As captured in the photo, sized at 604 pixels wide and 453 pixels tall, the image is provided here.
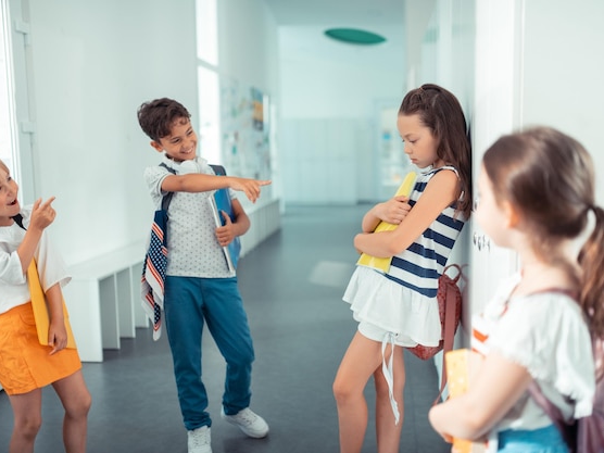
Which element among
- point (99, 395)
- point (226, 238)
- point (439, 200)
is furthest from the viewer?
point (99, 395)

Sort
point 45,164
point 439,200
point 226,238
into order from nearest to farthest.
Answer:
point 439,200
point 226,238
point 45,164

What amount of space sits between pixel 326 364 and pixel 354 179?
12.4 metres

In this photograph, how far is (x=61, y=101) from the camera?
165 inches

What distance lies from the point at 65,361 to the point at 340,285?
13.6 ft

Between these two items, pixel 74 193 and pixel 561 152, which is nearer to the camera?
pixel 561 152

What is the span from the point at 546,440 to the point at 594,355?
0.18 m

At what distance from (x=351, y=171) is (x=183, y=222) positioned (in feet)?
44.4

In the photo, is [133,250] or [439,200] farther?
[133,250]

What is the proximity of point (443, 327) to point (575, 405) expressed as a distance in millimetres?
1017

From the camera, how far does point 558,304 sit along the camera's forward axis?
1.06m

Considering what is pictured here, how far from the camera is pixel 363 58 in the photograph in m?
15.8

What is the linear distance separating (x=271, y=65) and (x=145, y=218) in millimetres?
6039

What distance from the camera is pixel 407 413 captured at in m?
3.09

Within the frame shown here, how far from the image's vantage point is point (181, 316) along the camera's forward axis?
8.36 ft

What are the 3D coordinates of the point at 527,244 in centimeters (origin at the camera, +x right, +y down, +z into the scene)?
(39, 3, 113)

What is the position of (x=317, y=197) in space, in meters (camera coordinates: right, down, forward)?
(0.39, -0.73, 16.26)

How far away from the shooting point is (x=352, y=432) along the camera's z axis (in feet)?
7.10

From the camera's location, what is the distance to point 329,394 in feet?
10.9

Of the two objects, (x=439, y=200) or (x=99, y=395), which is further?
(x=99, y=395)

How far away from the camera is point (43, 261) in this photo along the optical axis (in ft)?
6.93

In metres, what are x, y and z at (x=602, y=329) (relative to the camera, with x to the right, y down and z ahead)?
(0.51, 0.17, 1.09)

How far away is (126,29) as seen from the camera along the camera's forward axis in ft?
17.0
